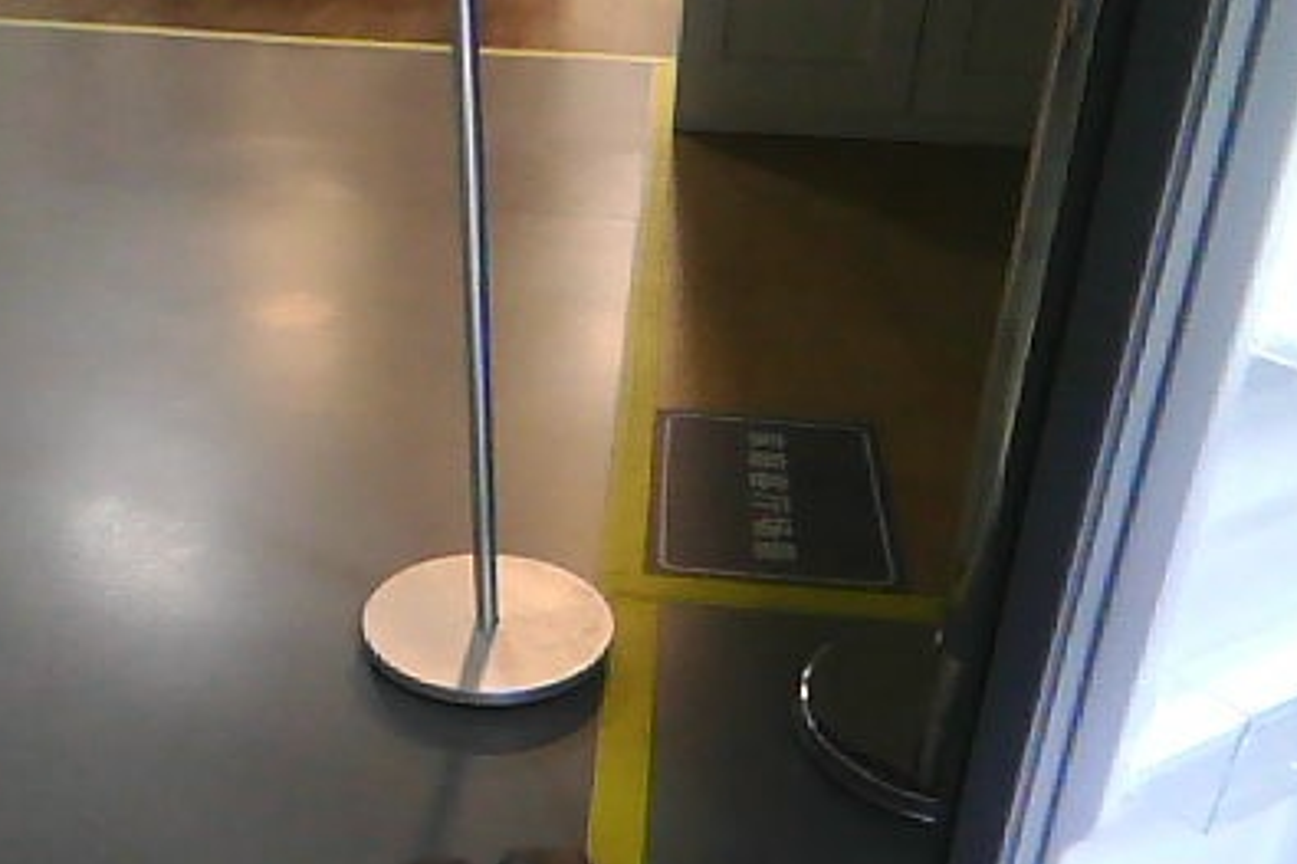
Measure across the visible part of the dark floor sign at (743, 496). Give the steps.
True size ~ 28.1 cm
Edges: (659, 490), (885, 508)
Size in pixels = sqrt((885 - 659)**2 + (508 - 490)**2) = 227 px
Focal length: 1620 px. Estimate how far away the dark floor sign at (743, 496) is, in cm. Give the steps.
Distance = focal length * true size / size in pixels = 1620 * 28.1 / 227 = 200.5 cm
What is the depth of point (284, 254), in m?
2.757
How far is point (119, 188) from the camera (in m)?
3.036
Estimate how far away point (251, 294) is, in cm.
261.0
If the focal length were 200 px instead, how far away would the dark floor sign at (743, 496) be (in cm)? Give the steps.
Distance = focal length * true size / size in pixels = 200 * 28.1 / 227 = 24.8 cm
